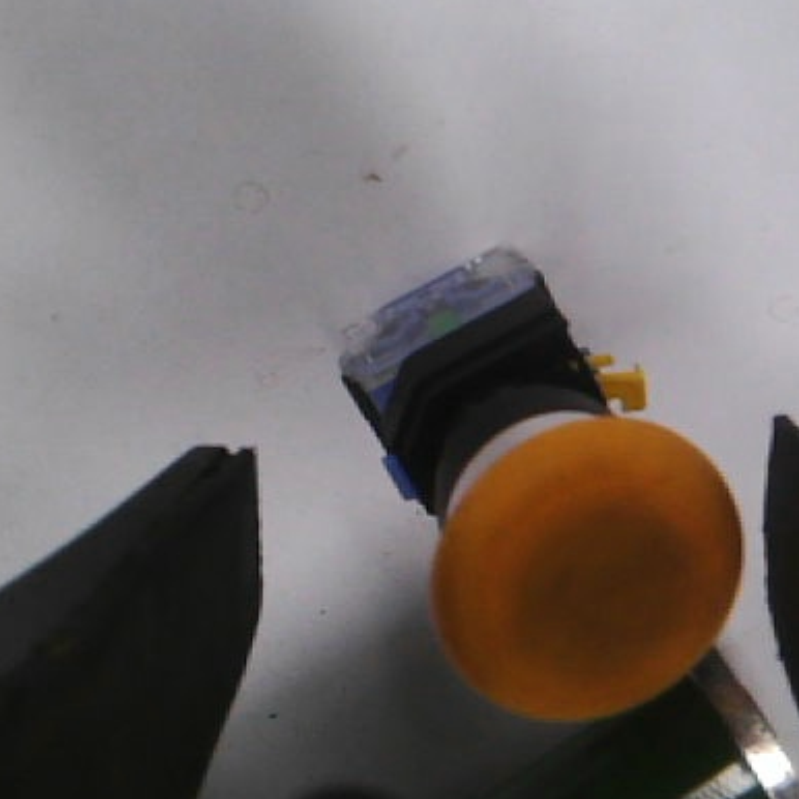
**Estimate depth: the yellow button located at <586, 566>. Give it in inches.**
around 4.6 in

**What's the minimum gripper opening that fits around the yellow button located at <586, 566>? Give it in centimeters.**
around 3.8 cm

